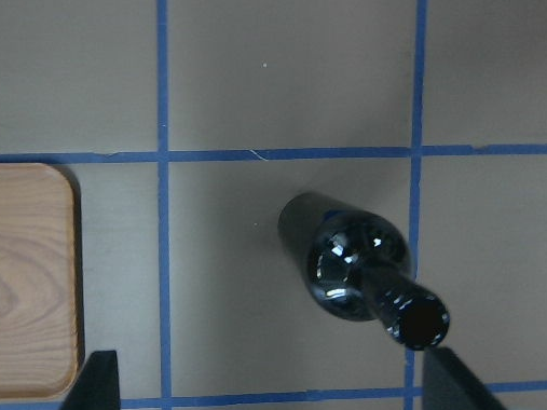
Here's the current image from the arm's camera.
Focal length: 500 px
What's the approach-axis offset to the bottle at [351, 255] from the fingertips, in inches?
6.3 inches.

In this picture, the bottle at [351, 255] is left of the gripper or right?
Right.

